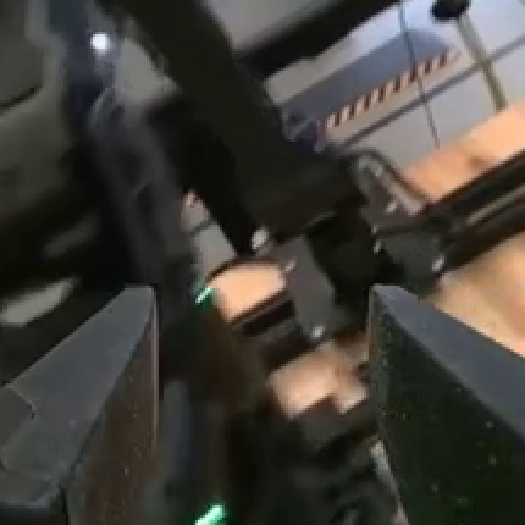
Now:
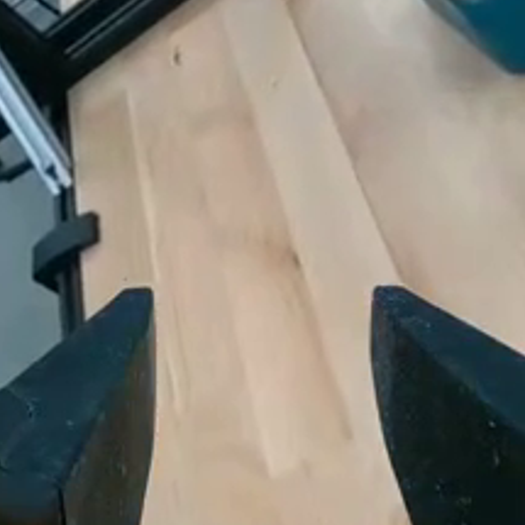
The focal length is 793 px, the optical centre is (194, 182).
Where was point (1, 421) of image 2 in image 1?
on the gripper
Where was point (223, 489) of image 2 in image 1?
out of view
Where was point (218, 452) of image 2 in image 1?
out of view
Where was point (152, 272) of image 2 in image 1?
out of view
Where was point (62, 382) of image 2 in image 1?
on the gripper
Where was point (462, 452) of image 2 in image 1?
on the gripper
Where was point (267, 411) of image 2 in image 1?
out of view
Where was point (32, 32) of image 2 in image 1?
out of view
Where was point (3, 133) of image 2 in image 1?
out of view
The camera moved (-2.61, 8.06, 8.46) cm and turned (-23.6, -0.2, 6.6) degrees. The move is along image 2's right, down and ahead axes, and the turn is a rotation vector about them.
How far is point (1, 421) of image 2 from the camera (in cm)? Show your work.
Same point in image 1: it moves with the camera, so can't triangulate
Depth by eye ≈ 6.8 cm
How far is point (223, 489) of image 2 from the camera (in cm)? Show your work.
Same point in image 1: out of view, so can't triangulate
Depth by eye ≈ 37.7 cm
